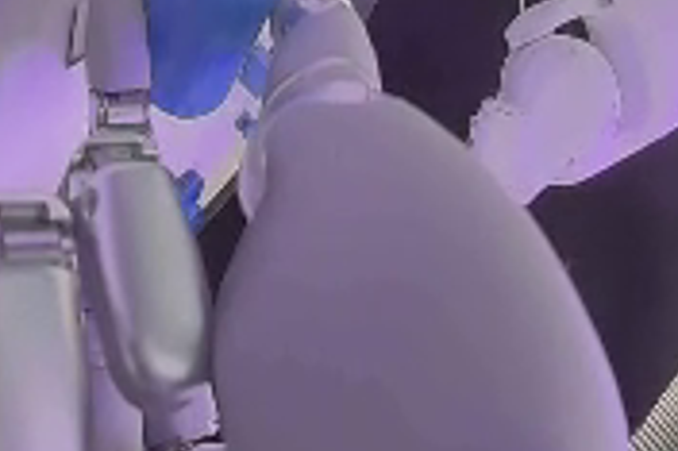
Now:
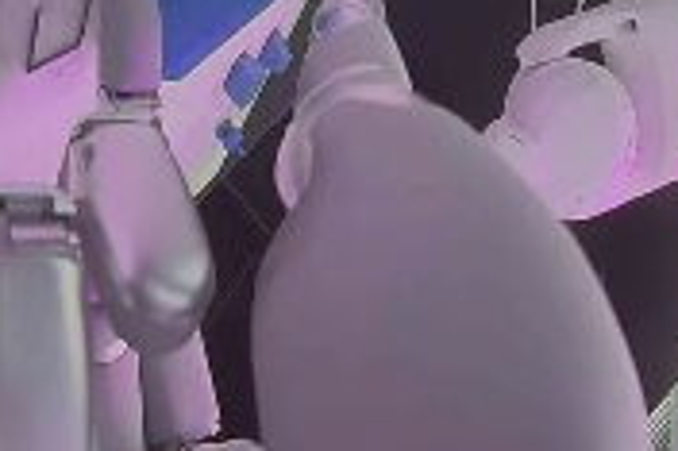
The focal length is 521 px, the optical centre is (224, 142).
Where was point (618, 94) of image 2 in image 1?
[599, 64]
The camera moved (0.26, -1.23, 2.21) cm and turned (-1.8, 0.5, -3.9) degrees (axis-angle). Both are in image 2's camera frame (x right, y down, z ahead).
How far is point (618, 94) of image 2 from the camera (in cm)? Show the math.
Match in image 1: (599, 64)
Lens distortion: too large to triangulate
Depth by eye ~ 27.7 cm
